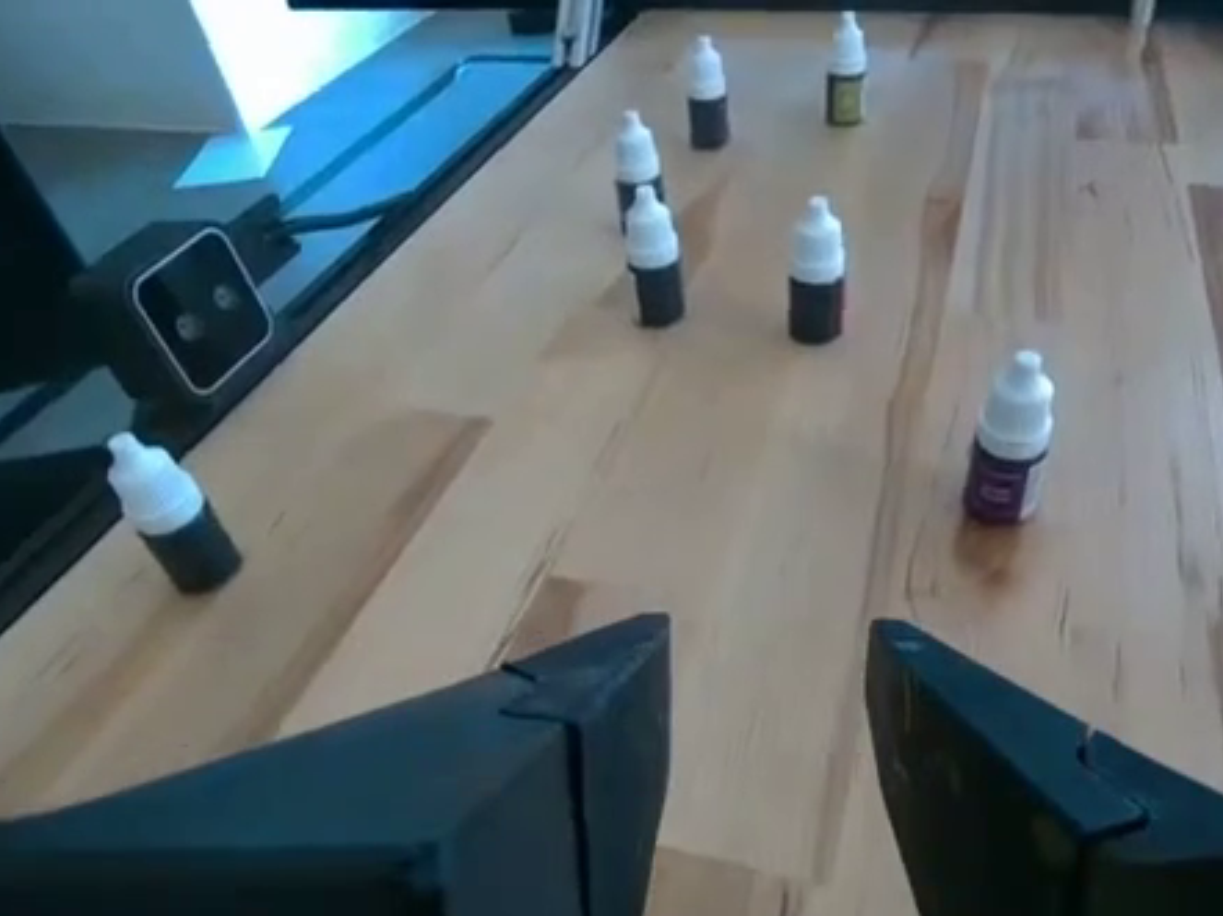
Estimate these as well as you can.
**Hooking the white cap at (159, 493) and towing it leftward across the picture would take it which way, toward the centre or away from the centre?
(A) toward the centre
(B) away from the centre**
B

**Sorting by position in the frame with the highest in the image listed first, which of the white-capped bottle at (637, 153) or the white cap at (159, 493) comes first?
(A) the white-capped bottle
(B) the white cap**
A

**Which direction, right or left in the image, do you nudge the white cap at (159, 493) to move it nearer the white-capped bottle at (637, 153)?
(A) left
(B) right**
B

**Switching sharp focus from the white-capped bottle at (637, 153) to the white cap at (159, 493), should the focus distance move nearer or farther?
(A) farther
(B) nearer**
B

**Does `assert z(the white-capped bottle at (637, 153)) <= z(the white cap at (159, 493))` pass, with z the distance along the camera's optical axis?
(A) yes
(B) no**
B

